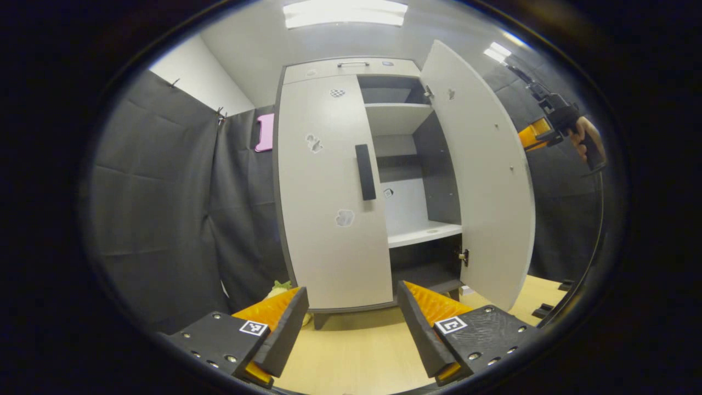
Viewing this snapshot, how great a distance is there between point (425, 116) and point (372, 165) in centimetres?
35.9

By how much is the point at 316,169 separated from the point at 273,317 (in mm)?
379

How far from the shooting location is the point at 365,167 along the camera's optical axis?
38.5 cm

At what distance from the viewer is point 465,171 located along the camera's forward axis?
391 mm

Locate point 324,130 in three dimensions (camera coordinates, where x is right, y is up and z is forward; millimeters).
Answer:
(-66, 208, 425)

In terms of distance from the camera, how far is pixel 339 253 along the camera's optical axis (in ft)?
1.338

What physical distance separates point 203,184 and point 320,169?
867 mm

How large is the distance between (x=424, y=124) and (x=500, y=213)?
1.529ft

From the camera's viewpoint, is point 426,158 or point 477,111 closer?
point 477,111

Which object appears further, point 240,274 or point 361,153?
point 240,274

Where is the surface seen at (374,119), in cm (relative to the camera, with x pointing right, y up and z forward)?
(8.6, 32.6, 56.0)

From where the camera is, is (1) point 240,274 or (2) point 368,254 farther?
(1) point 240,274

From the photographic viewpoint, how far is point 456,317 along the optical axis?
65 millimetres

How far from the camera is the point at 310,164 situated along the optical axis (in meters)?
0.419

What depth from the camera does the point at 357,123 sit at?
42.7 cm

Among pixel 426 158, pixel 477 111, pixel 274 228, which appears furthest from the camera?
pixel 274 228

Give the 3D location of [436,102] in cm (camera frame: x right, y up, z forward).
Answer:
(27.1, 34.9, 42.3)

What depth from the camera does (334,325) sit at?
510 mm

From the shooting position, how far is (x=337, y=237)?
1.345 ft

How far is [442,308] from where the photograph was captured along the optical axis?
0.087 m

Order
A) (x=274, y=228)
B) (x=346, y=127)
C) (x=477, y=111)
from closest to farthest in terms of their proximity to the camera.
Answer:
(x=477, y=111) → (x=346, y=127) → (x=274, y=228)

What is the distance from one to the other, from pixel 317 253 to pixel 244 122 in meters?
1.145

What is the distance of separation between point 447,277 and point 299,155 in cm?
63.2
